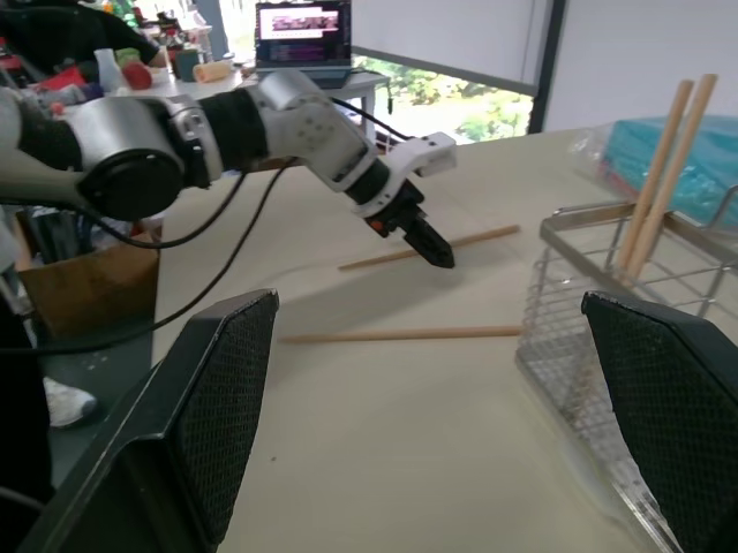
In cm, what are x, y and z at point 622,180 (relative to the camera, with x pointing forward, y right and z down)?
(59.5, 33.6, -12.5)

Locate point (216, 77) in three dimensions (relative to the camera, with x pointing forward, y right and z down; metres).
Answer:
(1.431, -0.469, -0.625)

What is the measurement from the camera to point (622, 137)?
24.01 inches

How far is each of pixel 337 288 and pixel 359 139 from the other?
0.146 metres

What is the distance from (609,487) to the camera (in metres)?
0.277

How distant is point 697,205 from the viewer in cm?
51.9

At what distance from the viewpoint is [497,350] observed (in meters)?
0.381

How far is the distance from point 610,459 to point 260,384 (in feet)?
0.893

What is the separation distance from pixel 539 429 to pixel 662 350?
272 mm

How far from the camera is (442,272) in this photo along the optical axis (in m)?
0.477

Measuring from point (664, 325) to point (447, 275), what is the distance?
1.315ft

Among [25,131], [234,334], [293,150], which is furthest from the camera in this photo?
[293,150]

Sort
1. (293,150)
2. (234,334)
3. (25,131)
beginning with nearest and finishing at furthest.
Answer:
(234,334) < (25,131) < (293,150)

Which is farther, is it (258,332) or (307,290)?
(307,290)

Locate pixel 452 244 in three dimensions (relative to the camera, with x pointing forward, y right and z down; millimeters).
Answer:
(520, 99, -35)

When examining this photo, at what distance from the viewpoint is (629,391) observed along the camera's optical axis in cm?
8.2

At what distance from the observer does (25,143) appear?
26.4 centimetres

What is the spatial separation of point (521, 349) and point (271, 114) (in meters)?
0.265

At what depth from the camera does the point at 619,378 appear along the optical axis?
0.086m

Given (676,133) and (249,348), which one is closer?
(249,348)

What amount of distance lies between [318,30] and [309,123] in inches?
47.68

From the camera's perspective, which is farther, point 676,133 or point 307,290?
point 307,290

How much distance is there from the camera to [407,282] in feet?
1.519
